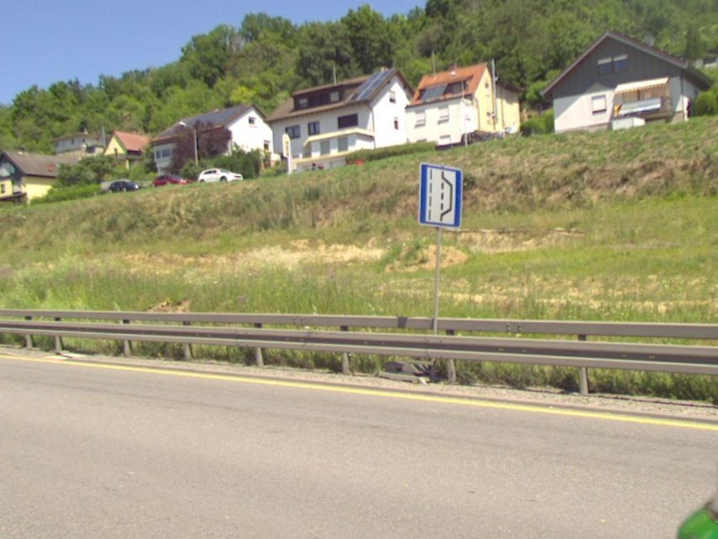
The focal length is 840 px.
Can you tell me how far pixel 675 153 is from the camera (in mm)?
42657

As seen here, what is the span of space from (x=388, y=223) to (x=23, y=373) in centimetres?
3563

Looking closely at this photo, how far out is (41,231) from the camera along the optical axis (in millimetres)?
72499

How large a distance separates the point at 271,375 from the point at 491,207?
35.8 meters

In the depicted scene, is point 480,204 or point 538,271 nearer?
point 538,271

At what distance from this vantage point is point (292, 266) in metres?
25.1

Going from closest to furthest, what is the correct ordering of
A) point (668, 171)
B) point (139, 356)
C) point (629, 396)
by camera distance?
1. point (629, 396)
2. point (139, 356)
3. point (668, 171)

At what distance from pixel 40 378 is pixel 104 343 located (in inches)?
185

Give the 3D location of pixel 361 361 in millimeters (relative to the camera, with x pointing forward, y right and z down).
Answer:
(12929, 49, 1370)

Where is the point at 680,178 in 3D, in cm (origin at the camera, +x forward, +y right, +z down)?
(4045, 1553, -425)

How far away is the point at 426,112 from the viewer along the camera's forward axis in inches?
2942

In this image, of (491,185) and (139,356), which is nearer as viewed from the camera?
(139,356)

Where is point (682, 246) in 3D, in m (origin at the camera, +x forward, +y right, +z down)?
(27.95, 10.79, -0.75)

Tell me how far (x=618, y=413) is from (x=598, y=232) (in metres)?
25.6

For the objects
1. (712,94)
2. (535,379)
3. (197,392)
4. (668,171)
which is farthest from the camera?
(712,94)

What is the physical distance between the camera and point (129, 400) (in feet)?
36.4

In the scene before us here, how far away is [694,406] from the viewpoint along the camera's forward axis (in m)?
9.19

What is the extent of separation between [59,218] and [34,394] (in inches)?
2559

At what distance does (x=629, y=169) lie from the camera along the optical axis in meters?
43.2

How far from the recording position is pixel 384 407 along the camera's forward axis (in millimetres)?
10012

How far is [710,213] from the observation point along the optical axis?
117 ft

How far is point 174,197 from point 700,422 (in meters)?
61.0

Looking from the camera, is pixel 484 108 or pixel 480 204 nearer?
pixel 480 204
